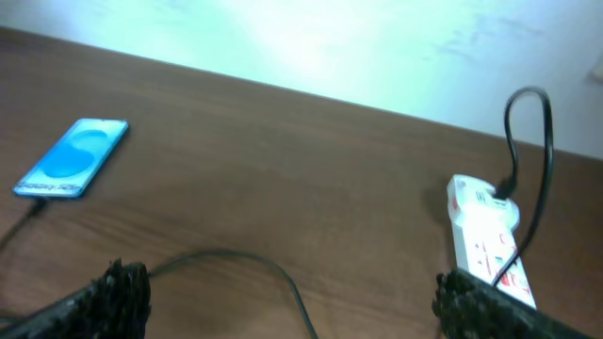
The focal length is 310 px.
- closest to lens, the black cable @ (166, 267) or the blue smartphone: the black cable
